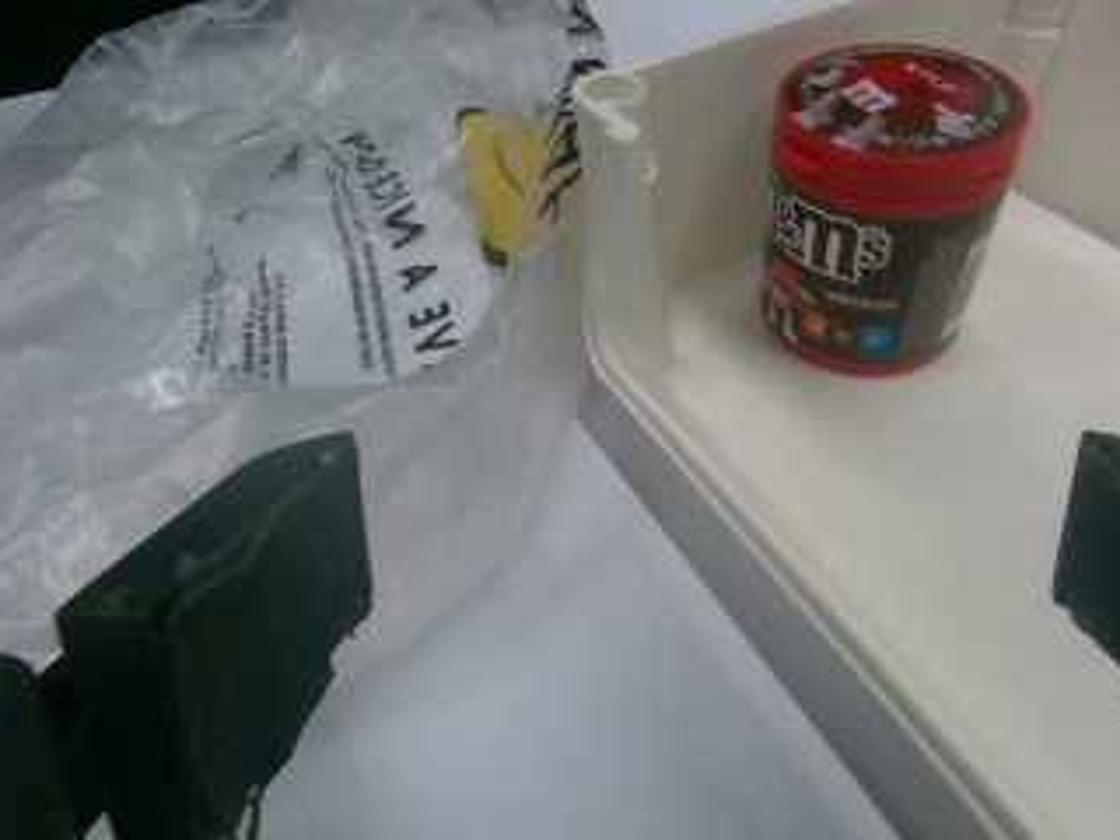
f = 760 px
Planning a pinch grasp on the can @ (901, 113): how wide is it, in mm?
59 mm

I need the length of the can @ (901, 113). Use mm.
90 mm

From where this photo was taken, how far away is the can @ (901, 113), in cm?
18.7 cm

